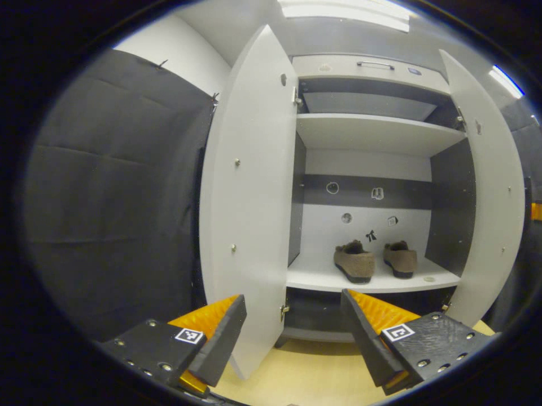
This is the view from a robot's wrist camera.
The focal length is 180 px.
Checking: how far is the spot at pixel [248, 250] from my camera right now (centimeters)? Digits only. 22.6
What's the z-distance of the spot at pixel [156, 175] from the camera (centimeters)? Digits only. 80.9
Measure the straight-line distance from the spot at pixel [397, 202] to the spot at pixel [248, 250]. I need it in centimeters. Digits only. 57.0
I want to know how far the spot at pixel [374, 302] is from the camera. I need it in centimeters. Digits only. 10.0
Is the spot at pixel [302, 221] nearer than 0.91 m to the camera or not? Yes
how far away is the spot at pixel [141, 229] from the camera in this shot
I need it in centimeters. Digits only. 72.2
